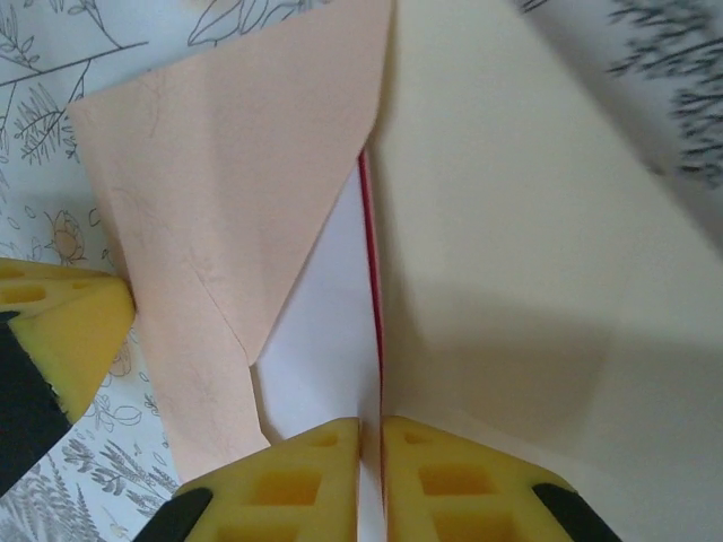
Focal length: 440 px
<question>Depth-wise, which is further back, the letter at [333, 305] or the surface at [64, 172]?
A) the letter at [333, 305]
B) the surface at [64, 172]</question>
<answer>B</answer>
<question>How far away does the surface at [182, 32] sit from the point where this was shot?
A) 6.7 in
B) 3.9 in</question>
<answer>B</answer>
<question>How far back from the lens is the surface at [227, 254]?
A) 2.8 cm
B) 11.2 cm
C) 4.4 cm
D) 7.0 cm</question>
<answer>B</answer>
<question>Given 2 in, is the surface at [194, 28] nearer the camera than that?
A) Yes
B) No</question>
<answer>B</answer>
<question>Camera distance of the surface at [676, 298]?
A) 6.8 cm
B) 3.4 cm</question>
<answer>A</answer>
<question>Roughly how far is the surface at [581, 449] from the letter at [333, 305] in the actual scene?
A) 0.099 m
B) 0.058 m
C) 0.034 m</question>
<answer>B</answer>
